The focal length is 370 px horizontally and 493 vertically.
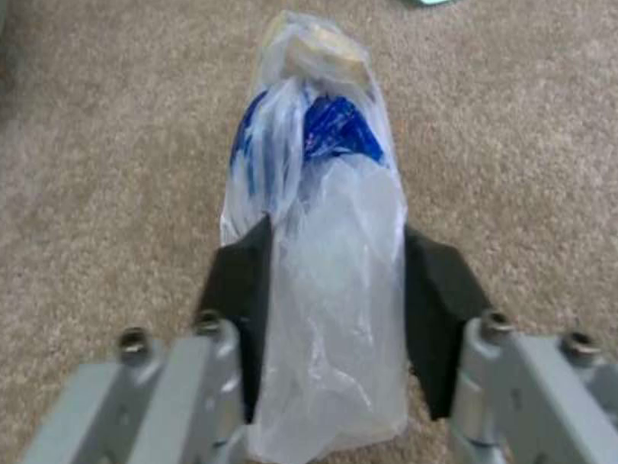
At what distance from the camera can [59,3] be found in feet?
1.093

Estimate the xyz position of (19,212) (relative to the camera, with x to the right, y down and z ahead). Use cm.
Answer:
(-16.1, -0.8, 20.0)

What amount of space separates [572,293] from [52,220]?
262mm

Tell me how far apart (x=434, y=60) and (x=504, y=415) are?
233 millimetres

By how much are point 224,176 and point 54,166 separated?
0.105 meters

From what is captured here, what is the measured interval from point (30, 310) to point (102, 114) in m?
0.116

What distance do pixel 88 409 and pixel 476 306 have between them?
84mm

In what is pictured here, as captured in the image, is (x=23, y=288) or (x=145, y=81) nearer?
(x=23, y=288)

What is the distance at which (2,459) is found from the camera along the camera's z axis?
0.441 ft

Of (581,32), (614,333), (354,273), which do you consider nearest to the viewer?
(354,273)

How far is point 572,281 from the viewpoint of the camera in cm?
17.1

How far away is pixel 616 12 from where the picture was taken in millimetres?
299

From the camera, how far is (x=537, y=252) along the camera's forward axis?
18.0 centimetres

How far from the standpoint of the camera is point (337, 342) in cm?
11.5

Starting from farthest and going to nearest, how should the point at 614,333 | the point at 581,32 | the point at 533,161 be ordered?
1. the point at 581,32
2. the point at 533,161
3. the point at 614,333

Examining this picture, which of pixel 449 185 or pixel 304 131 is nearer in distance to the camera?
pixel 304 131

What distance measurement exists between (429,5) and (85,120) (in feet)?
0.889

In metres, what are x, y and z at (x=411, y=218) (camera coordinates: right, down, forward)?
(0.053, -0.005, 0.191)

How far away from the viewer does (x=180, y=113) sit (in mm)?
242

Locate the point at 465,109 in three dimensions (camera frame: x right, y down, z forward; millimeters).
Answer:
(99, -58, 239)

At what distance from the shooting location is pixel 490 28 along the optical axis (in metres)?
0.291

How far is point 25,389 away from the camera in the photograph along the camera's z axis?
0.485 ft

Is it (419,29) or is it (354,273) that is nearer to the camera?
(354,273)
